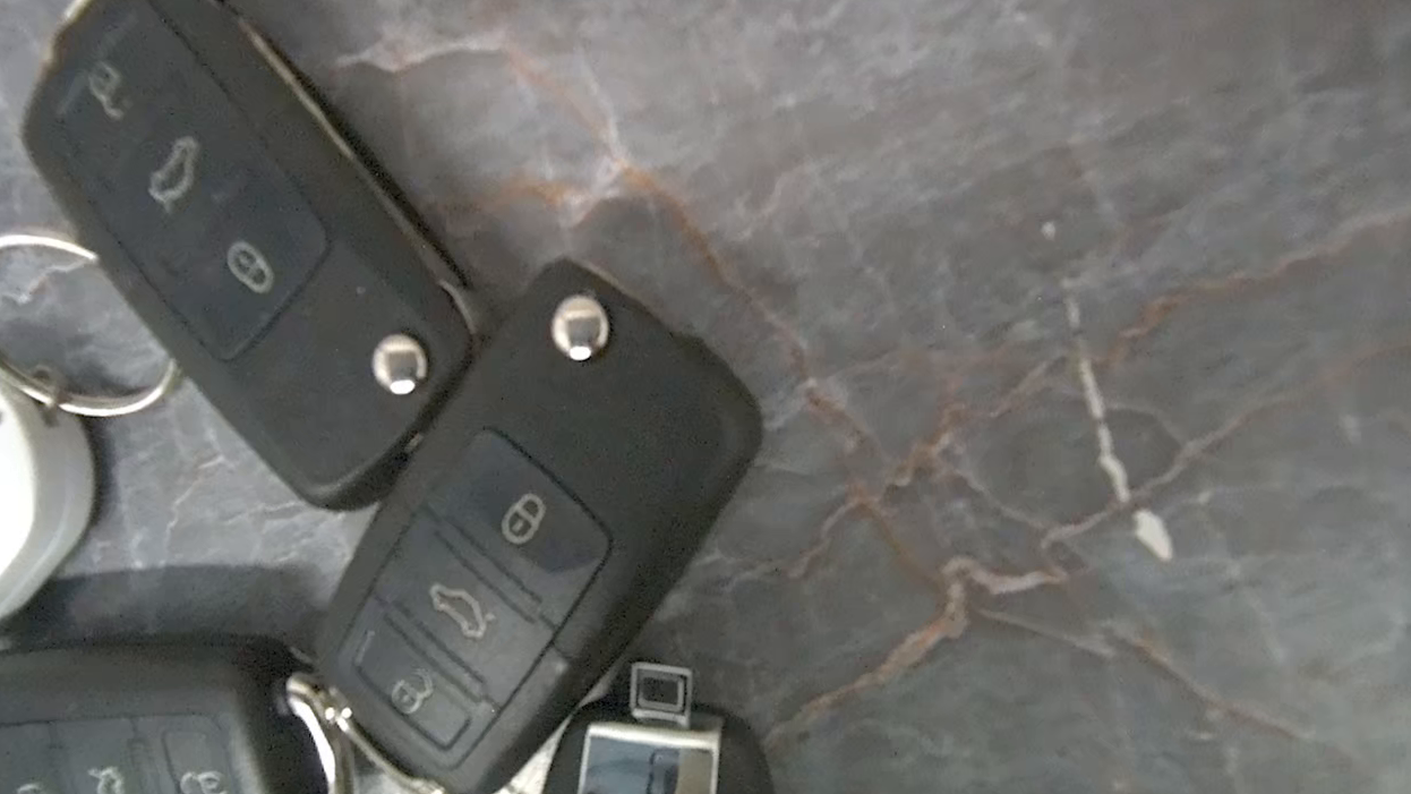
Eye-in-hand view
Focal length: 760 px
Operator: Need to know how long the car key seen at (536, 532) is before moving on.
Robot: 6.3 cm
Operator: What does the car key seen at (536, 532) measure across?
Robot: 3.3 cm
